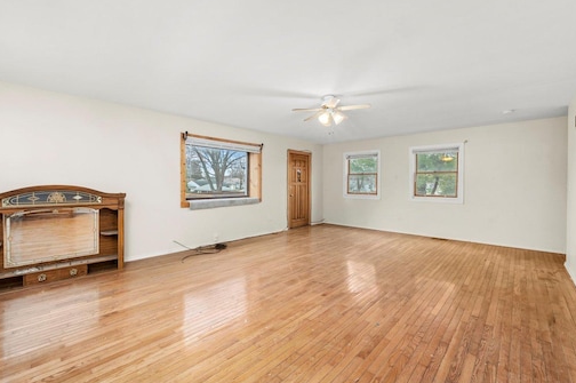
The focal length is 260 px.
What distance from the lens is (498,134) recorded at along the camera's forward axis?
497cm

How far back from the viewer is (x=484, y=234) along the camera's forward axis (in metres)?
5.19

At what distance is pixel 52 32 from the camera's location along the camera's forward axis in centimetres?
197

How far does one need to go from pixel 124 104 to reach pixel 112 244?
2.07 meters

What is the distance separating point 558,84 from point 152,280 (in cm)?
535

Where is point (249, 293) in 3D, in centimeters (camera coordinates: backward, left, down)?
(-285, 42, 111)

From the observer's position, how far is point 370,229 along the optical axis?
673 centimetres

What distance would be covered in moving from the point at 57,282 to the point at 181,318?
1971 mm

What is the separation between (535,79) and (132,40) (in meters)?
4.08

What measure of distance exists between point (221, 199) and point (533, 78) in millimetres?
4917

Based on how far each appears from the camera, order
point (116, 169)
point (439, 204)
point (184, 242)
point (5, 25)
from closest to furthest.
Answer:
point (5, 25) < point (116, 169) < point (184, 242) < point (439, 204)

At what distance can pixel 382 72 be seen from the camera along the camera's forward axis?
265 cm

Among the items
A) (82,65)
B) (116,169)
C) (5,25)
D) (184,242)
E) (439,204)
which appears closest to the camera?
(5,25)

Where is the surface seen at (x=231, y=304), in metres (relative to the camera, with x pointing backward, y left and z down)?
(-2.59, 0.56, 1.12)

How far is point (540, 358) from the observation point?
181 cm

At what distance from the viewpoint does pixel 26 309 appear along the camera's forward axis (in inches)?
97.0

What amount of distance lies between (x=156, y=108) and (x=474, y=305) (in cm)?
486

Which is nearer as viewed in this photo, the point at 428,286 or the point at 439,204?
the point at 428,286

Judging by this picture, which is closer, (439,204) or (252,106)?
(252,106)

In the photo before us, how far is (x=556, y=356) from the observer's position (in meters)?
1.84

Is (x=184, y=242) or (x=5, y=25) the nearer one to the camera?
(x=5, y=25)

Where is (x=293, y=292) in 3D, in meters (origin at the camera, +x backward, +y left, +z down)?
(-2.88, -0.06, 1.11)

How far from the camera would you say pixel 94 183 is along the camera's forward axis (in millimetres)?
3670
